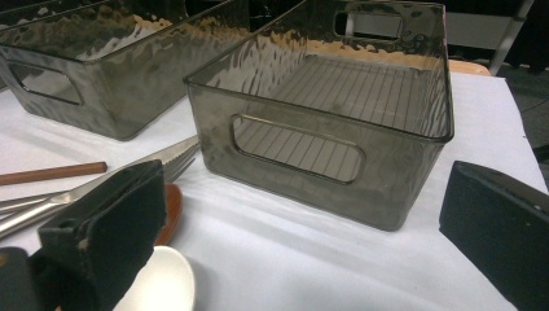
the spot at pixel column 460, row 51 depth from viewpoint: 1497 millimetres
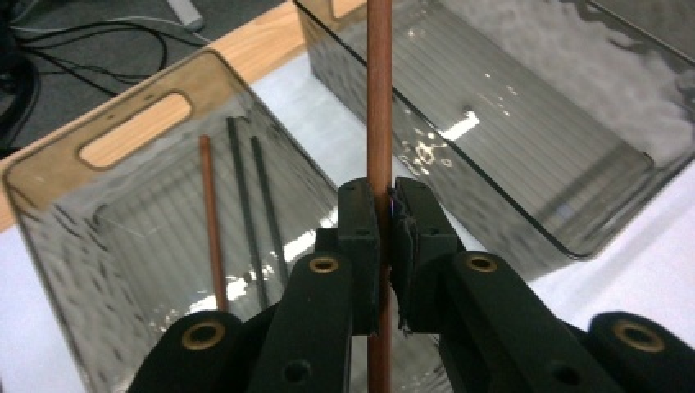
the spot at pixel column 177, row 177 depth from viewpoint: 292 millimetres
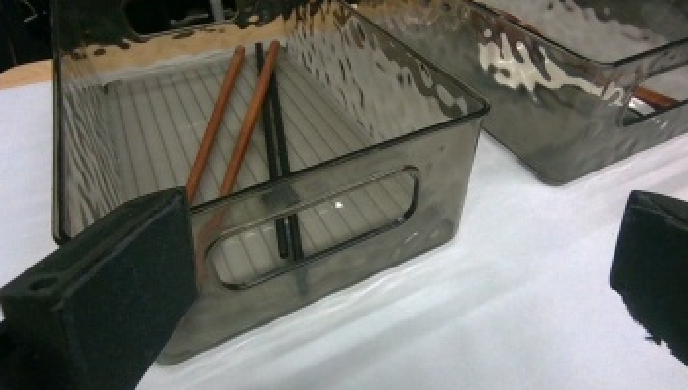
the spot at pixel column 326, row 291 depth from viewpoint: 191 millimetres
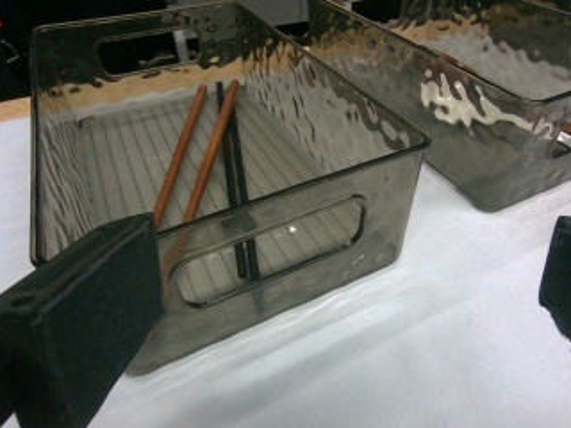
the spot at pixel column 272, row 353 depth from viewpoint: 178 millimetres
